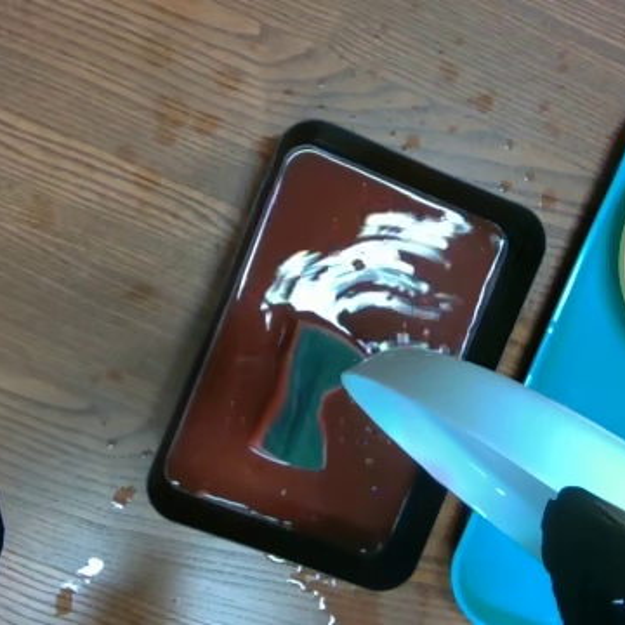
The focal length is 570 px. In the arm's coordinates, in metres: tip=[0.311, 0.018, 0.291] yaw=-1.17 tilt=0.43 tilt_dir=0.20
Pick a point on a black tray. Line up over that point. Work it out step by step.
Black tray: pixel (221, 348)
Spot straight below the gripper: (234, 345)
Gap right in the picture ≈ -0.008 m
Gap up in the picture ≈ -0.002 m
Picture right, in the arm's axes = (cos(yaw), sin(yaw)) = (cos(-1.17), sin(-1.17)) = (0.390, -0.921)
Picture up, in the arm's axes = (-sin(yaw), cos(yaw)) = (0.921, 0.390)
Move = gap right × picture right + gap up × picture up = -0.008 × (0.390, -0.921) + (-0.002) × (0.921, 0.390) = (-0.005, 0.007) m
Goal = tip + move = (0.311, 0.018) + (-0.005, 0.007) = (0.306, 0.025) m
Length of the move = √((-0.005)² + 0.007²) = 0.009 m
Lined up already (within 0.02 m)? 0.009 < 0.02, so yes
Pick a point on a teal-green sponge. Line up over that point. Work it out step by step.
Teal-green sponge: pixel (309, 400)
Spot straight below the gripper: (234, 345)
Gap right in the picture ≈ 0.053 m
Gap up in the picture ≈ -0.039 m
Picture right, in the arm's axes = (cos(yaw), sin(yaw)) = (cos(-1.17), sin(-1.17)) = (0.390, -0.921)
Picture up, in the arm's axes = (-sin(yaw), cos(yaw)) = (0.921, 0.390)
Move = gap right × picture right + gap up × picture up = 0.053 × (0.390, -0.921) + (-0.039) × (0.921, 0.390) = (-0.015, -0.064) m
Goal = tip + move = (0.311, 0.018) + (-0.015, -0.064) = (0.296, -0.046) m
Length of the move = √((-0.015)² + (-0.064)²) = 0.066 m
Lined up already (within 0.02 m)? 0.066 ≥ 0.02, so no
